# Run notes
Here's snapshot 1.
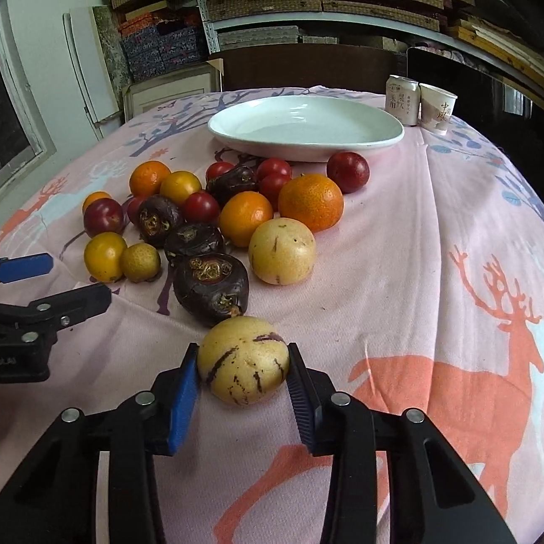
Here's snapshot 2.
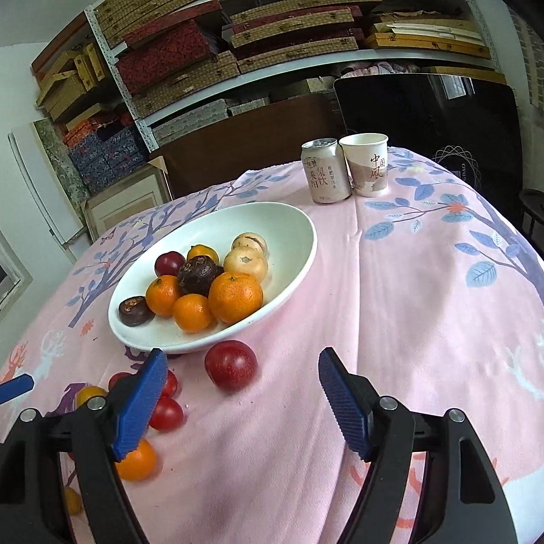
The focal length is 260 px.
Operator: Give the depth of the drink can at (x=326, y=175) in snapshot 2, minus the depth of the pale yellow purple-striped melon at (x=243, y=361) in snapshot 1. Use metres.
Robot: 0.23
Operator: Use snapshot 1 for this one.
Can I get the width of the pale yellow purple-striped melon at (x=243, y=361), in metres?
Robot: 0.04
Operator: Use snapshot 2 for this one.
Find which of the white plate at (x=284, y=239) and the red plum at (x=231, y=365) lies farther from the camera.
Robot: white plate
